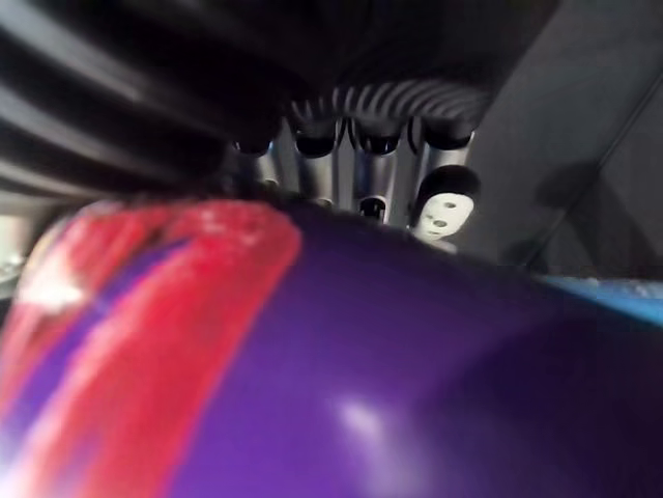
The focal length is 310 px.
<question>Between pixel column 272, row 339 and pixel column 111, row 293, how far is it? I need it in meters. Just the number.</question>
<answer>0.03</answer>
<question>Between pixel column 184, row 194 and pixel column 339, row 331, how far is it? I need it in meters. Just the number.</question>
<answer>0.04</answer>
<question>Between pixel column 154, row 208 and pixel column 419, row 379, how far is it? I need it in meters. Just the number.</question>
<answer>0.06</answer>
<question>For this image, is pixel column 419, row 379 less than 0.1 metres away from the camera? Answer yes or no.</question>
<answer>Yes.</answer>
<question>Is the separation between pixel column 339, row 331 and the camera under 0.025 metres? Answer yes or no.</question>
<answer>No.</answer>
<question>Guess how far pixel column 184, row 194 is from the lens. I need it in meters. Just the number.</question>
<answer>0.07</answer>
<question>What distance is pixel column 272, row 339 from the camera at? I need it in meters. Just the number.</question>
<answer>0.05</answer>
